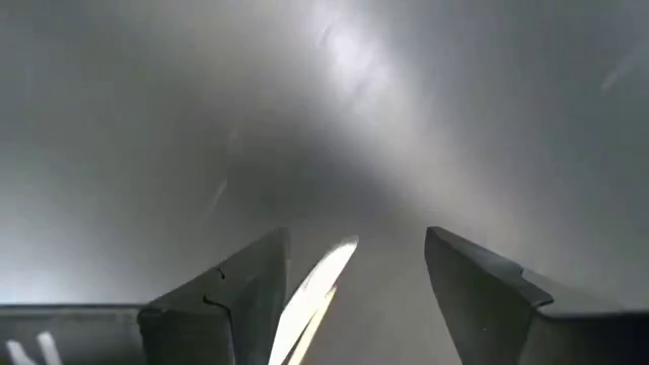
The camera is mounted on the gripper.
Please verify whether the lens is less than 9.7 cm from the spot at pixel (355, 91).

No

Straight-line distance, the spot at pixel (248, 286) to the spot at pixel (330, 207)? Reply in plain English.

13.4 cm

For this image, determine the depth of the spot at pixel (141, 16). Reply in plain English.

18.1 cm or so.

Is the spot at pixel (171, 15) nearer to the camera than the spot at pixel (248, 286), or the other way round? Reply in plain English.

I'd say the spot at pixel (248, 286).

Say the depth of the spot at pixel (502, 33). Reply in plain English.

Somewhere near 19.8 cm.

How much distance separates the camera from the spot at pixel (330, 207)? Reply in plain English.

That's 19.9 cm.

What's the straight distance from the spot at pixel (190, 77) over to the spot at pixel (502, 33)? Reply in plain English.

It comes to 18.7 cm.

